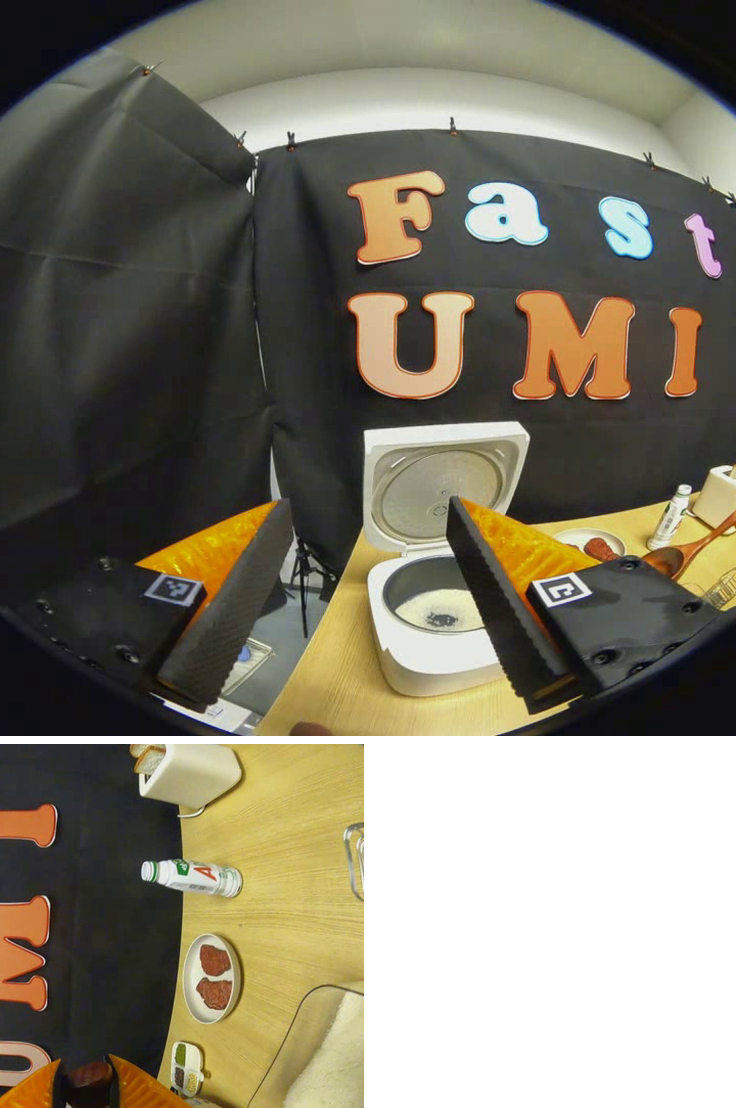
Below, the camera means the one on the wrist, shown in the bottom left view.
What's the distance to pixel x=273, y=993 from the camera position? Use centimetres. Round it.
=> 40 centimetres
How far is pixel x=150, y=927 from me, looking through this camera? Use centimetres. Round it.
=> 79 centimetres
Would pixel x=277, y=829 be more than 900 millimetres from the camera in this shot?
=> No
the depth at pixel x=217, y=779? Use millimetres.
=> 402 millimetres
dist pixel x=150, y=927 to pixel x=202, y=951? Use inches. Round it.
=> 10 inches
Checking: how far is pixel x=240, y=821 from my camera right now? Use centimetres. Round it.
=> 46 centimetres
